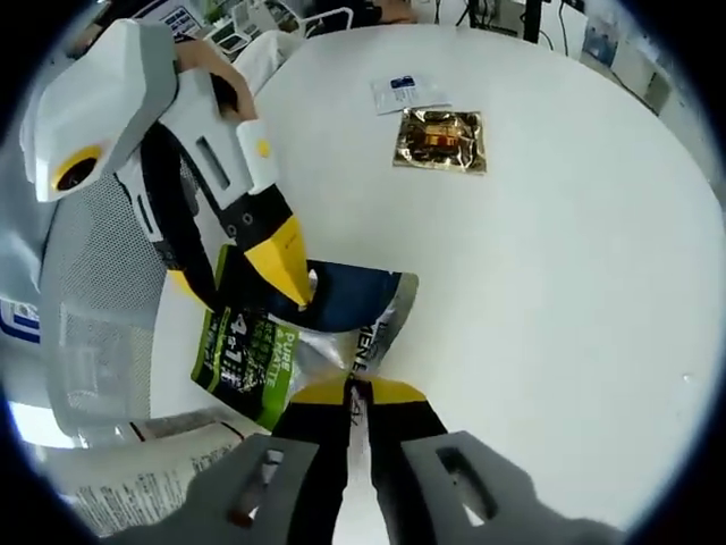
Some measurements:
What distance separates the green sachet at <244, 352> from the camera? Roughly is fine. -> Approximately 6 in
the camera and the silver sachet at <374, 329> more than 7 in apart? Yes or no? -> No
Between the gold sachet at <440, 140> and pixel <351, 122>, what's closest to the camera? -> The gold sachet at <440, 140>
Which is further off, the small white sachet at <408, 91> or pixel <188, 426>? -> The small white sachet at <408, 91>
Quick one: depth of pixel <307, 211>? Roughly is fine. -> Approximately 6 in
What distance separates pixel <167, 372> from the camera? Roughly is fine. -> Approximately 6 in
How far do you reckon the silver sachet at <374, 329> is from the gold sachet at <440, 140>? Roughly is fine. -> Approximately 5 in
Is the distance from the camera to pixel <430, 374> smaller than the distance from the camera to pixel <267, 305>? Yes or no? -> Yes
